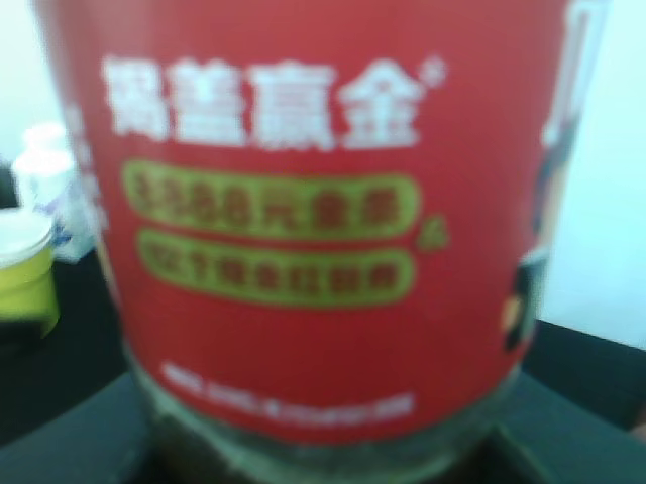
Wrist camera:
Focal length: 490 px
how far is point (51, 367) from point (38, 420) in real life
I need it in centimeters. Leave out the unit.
5.5
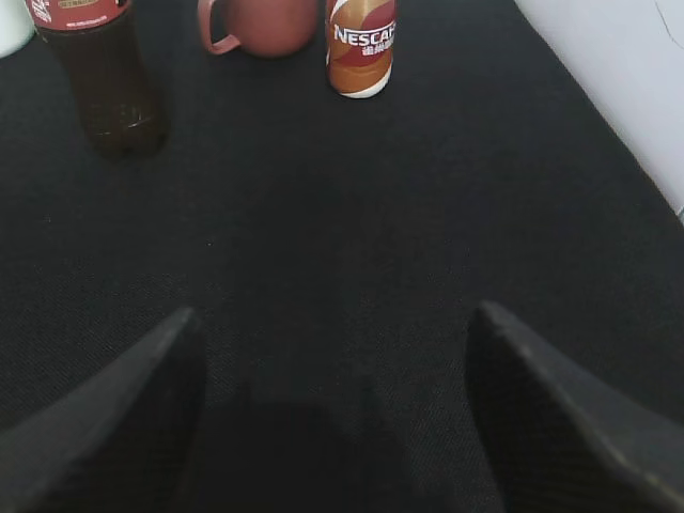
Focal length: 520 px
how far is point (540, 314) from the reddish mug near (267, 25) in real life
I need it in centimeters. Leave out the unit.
27.5
